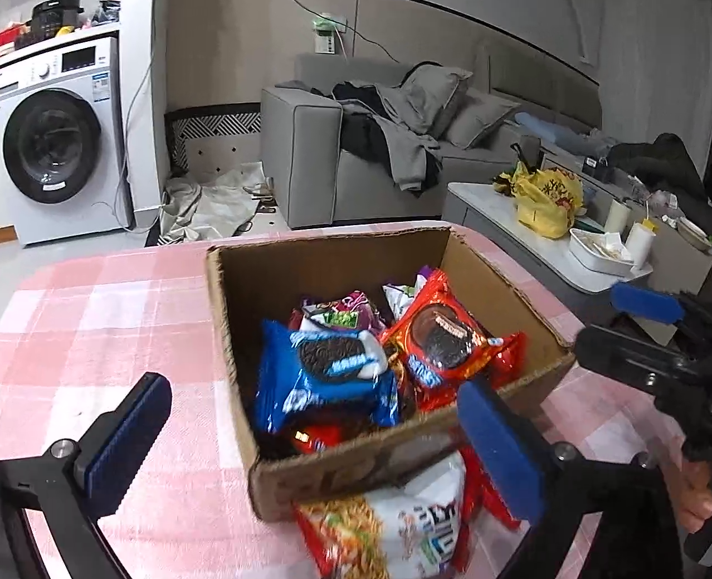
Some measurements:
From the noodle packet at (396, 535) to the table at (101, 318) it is 40.4 cm.
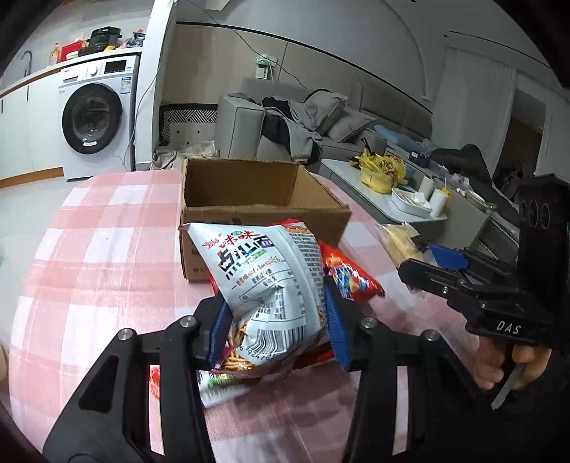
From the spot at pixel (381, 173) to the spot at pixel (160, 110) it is 235.4 cm.
